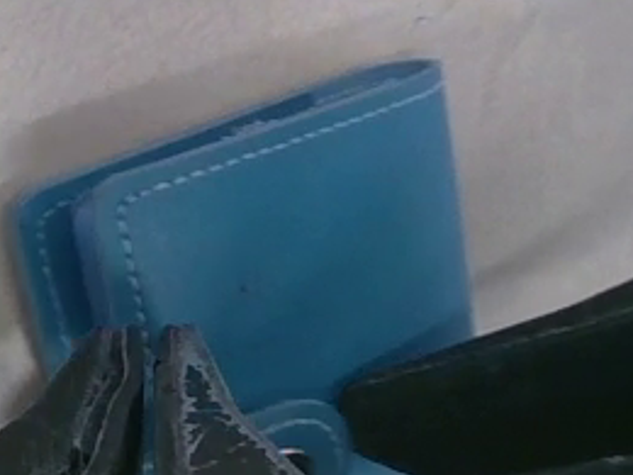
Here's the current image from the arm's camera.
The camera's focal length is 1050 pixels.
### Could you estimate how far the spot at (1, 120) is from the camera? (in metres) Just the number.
0.150

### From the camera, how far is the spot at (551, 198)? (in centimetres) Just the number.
23.0

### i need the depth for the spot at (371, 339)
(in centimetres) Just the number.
18.3

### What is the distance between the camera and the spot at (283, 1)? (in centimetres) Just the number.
17.7

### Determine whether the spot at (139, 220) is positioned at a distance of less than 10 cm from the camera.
No.

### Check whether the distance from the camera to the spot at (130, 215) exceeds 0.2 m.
No.

